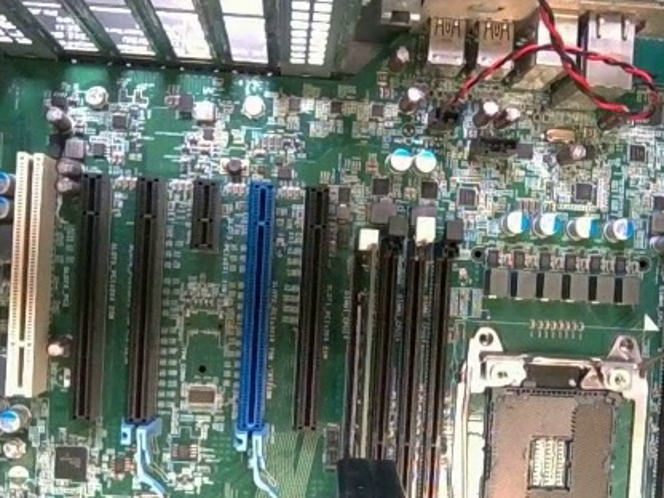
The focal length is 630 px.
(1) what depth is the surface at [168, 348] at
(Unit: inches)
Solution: 9.2in
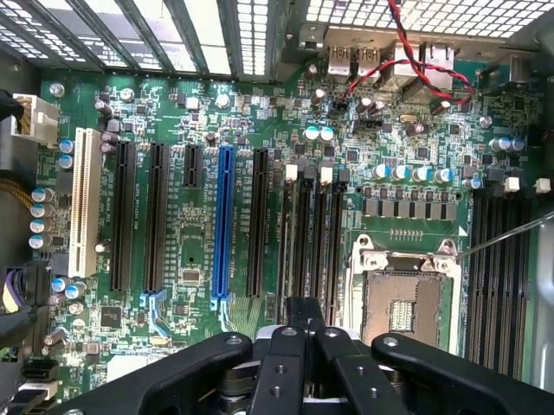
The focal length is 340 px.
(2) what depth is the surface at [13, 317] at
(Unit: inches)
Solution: 5.9in
